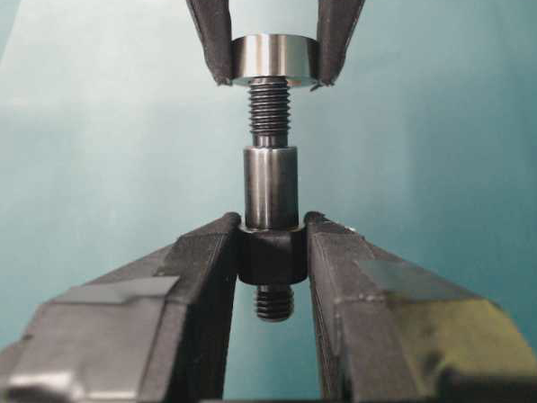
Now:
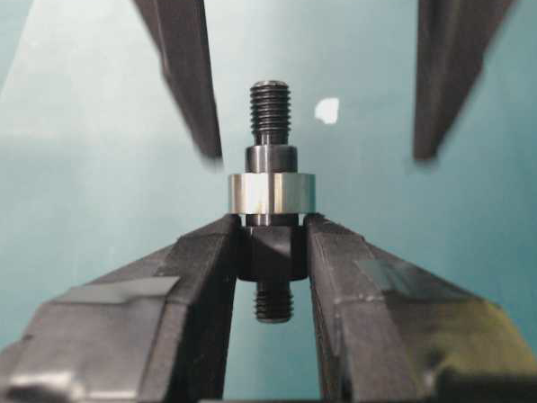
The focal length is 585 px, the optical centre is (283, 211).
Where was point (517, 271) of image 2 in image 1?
[519, 226]
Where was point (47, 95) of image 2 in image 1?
[45, 66]
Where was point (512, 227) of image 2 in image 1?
[513, 183]
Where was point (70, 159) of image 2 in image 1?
[70, 127]
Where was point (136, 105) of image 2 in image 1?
[134, 73]
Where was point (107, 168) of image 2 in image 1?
[107, 135]
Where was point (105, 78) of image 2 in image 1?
[103, 47]
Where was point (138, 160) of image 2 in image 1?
[138, 127]
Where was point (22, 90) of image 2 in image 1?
[20, 61]
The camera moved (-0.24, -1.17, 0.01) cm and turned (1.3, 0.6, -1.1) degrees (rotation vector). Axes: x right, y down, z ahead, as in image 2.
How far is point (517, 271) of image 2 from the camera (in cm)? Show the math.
Same point in image 1: (519, 226)
Lens distortion: small
With the camera's turn undone = (519, 226) rotated by (-1.3, -0.6, 1.1) degrees = (512, 244)
Parallax in y = 244 - 271 = -27 px
Pixels from centre = 244 - 211 = 33 px
Depth = (focal length · move down - pixels from centre · move ahead) / parallax = (585 · (-1.17) - 33 · 0.01) / (-27) = (-684.45 - 0.33) / (-27) = -684.78 / (-27) = 25.4 cm
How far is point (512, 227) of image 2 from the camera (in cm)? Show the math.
Same point in image 1: (513, 183)
Lens distortion: small
With the camera's turn undone = (513, 183) rotated by (-1.3, -0.6, 1.1) degrees = (506, 201)
Parallax in y = 201 - 227 = -26 px
Pixels from centre = 201 - 211 = -10 px
Depth = (focal length · move down - pixels from centre · move ahead) / parallax = (585 · (-1.17) - (-10) · 0.01) / (-26) = (-684.45 - (-0.1)) / (-26) = -684.35 / (-26) = 26.3 cm
